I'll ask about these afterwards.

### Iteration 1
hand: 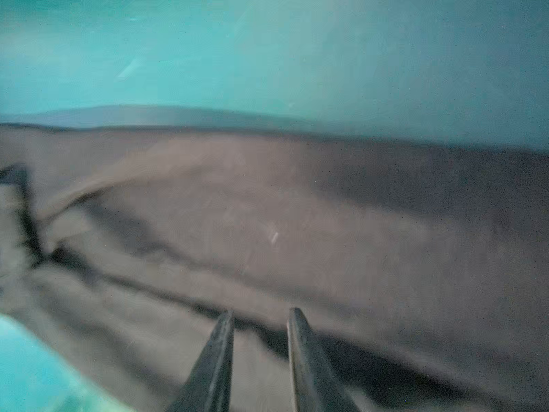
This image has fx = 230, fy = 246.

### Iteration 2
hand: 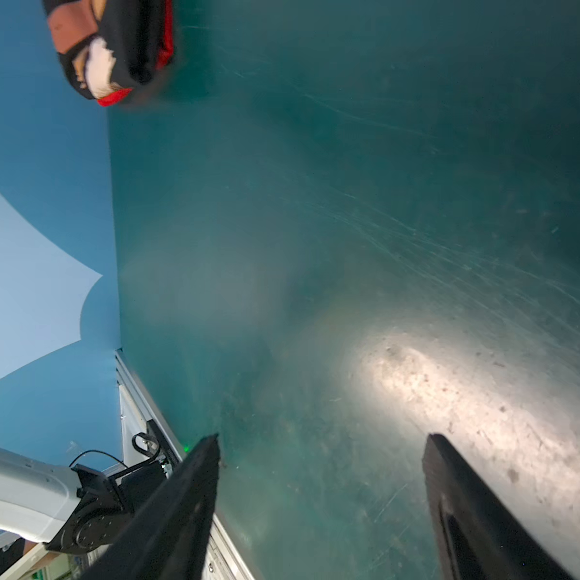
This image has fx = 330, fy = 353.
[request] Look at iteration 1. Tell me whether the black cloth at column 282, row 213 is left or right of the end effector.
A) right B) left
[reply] A
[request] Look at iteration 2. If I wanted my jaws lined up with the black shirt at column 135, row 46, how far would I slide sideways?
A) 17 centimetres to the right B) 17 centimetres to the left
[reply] B
